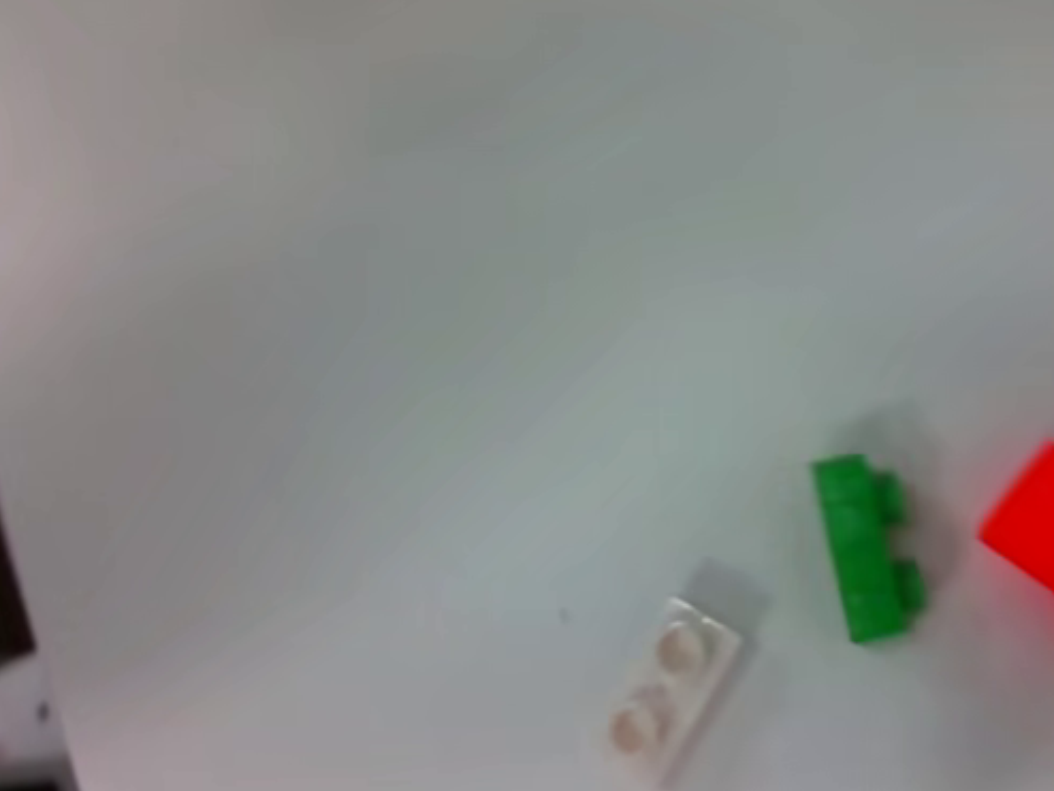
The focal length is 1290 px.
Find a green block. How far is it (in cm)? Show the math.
Pixel: (863, 499)
Edges: (852, 457), (892, 634)
Apparent size = √((892 − 852)² + (634 − 457)²) = 181 px
True size ≈ 3.1 cm
Distance from the camera = focal length × true size / apparent size = 1290 × 3.1 / 181 = 22.1 cm
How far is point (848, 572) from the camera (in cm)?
22.1
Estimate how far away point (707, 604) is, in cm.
23.9
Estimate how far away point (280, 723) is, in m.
0.254
